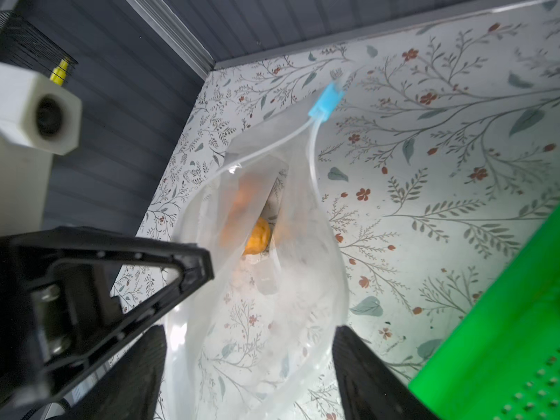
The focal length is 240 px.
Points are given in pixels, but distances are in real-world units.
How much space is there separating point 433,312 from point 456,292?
27mm

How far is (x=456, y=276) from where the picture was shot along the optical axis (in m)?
0.25

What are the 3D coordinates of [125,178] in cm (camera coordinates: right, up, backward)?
(-40.6, 7.7, -56.9)

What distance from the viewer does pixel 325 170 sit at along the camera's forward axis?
353 millimetres

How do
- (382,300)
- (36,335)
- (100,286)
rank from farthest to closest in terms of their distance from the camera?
(382,300) > (100,286) > (36,335)

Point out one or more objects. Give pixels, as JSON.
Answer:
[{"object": "light-blue slider", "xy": [326, 100]}]

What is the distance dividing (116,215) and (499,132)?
720mm

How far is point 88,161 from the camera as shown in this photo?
49.5 centimetres

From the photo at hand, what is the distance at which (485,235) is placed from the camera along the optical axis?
247 mm

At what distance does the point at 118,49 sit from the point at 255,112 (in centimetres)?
36.5

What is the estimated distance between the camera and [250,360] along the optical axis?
32.1cm

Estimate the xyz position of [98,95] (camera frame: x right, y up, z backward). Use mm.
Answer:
(-417, 248, -484)

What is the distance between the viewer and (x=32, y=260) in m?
0.09

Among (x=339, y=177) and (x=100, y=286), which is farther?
(x=339, y=177)

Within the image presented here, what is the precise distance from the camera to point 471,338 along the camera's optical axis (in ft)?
0.53

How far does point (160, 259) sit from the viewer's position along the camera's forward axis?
10.7cm

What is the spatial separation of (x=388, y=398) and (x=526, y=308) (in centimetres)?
13.8

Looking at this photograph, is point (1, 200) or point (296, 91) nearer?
point (1, 200)
